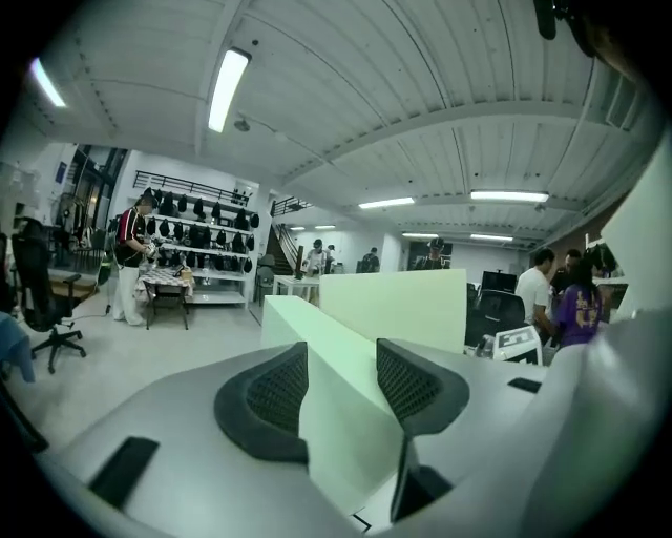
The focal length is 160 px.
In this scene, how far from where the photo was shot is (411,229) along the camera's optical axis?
5.145 meters

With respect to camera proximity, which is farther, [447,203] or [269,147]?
[447,203]

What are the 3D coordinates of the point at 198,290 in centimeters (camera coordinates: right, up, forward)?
(-269.5, -49.1, 244.8)

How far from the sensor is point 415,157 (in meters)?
2.022

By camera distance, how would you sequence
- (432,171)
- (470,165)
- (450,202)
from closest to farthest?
(470,165)
(432,171)
(450,202)

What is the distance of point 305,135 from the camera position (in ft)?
6.349

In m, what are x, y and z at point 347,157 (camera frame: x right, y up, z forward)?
(0.116, 1.618, 2.108)

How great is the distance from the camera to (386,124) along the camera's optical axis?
153.2 cm

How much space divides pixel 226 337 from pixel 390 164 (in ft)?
11.818

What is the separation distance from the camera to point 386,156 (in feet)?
7.090

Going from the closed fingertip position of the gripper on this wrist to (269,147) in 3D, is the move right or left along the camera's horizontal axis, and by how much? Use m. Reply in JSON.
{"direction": "left", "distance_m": 1.227}

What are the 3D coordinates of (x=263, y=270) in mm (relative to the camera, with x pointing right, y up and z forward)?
(-1744, -126, 3424)

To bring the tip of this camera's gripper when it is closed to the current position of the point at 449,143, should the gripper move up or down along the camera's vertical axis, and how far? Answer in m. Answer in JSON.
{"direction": "up", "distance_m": 1.661}

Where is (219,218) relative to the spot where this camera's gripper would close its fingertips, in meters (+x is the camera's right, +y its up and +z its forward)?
(-2.054, 0.861, 2.182)

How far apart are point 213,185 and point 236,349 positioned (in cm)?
853.2

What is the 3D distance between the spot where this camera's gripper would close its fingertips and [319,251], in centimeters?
325.7

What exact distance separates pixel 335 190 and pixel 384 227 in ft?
6.185

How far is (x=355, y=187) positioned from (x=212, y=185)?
7579 mm

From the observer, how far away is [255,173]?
2995 millimetres

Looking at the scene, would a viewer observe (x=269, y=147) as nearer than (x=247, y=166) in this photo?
Yes

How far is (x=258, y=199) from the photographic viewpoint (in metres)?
3.216

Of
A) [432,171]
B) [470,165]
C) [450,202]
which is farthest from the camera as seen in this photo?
[450,202]

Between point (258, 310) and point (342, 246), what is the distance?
3441 millimetres

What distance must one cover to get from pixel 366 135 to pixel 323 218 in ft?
12.144

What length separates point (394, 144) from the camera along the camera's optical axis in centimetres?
186.9

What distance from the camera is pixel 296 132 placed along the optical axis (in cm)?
188.8
